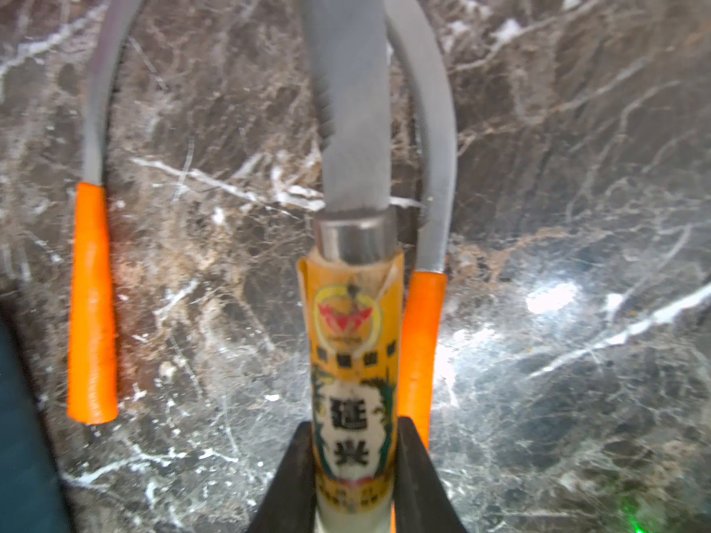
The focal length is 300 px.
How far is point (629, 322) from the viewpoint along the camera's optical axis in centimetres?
12.6

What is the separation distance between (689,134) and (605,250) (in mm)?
46

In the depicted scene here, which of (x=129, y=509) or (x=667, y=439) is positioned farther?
(x=129, y=509)

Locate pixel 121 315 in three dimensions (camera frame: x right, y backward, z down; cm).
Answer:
(-15.6, -19.9, 3.0)

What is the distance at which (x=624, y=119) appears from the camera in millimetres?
112

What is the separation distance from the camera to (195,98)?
154 mm

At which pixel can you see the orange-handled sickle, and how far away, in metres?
(420, 345), 0.140 metres

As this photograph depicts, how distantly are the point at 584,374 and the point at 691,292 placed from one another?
50 mm

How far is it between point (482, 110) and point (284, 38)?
0.310 ft

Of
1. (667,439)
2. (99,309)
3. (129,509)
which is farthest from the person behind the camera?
(129,509)

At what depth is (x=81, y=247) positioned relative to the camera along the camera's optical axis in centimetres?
17.8

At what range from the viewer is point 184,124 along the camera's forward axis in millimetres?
158

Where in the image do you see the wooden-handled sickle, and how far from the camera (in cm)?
[353, 323], 5.9 cm

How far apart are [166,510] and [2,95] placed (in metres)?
0.29

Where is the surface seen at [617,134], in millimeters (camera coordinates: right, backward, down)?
(101, -114, -47)

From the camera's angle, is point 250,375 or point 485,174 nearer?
point 485,174

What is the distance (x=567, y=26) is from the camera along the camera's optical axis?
0.363 ft

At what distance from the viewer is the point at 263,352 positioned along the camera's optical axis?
0.18 meters

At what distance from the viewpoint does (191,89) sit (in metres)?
0.15
